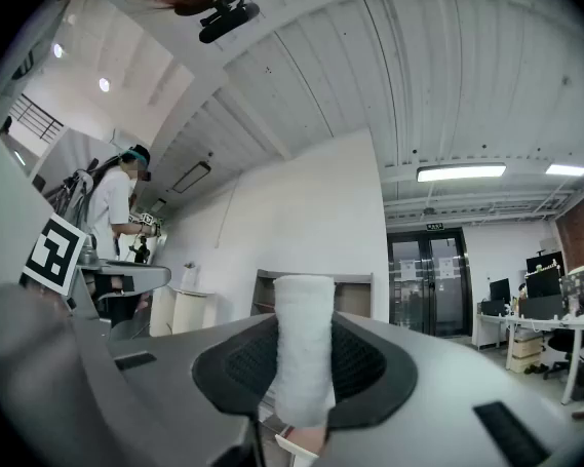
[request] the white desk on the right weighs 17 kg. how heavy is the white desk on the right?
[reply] 17 kg
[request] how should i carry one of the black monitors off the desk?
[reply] unplug it, then use both hands
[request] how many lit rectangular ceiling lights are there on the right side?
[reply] there are two lit rectangular lights on the right.
[request] The roll at pixel column 302, row 350 is how far from the spot at pixel column 287, row 216, in feet? Answer in a sentence.
[reply] The 3D distance between the spot at pixel column 287, row 216 and the roll at pixel column 302, row 350 comes to 4.7 ft.
[request] What's the depth of the spot at pixel column 287, row 216 in this frame, in feet? Answer in a sentence.
[reply] The spot at pixel column 287, row 216 has a depth from the camera of 4.9 ft.
[request] Quick sanity check: the spot at pixel column 245, row 272 more than 10 ft out from the camera?
[reply] No
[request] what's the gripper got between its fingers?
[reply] a rolled-up white cloth
[request] The roll at pixel column 302, row 350 and the spot at pixel column 393, row 255: which of them is farther from the lens? Answer in a sentence.
[reply] When the roll at pixel column 302, row 350 and the spot at pixel column 393, row 255 are compared by camera distance, the farther is the spot at pixel column 393, row 255.
